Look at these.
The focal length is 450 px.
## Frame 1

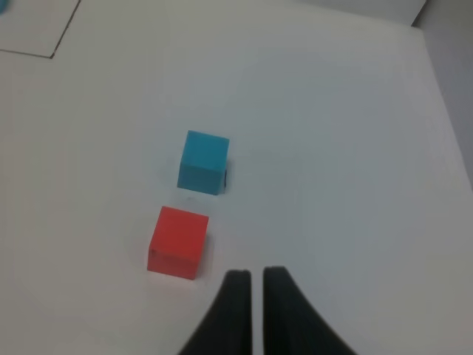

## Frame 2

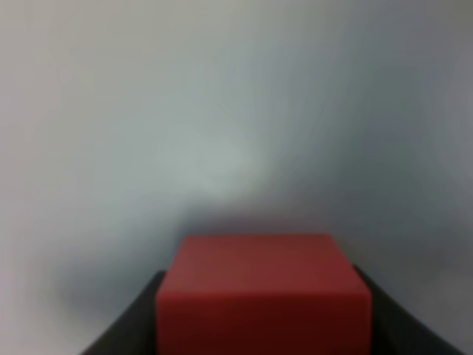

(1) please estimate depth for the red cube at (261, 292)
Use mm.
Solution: about 107mm
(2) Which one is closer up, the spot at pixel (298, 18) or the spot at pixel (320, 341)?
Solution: the spot at pixel (320, 341)
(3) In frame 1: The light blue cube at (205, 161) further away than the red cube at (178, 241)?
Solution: yes
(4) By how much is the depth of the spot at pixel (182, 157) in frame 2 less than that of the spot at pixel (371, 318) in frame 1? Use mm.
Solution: 253mm
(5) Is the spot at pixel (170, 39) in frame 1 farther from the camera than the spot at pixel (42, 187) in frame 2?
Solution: yes
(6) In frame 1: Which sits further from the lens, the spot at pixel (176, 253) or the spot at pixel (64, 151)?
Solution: the spot at pixel (64, 151)
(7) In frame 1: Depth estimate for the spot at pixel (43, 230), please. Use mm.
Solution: about 385mm
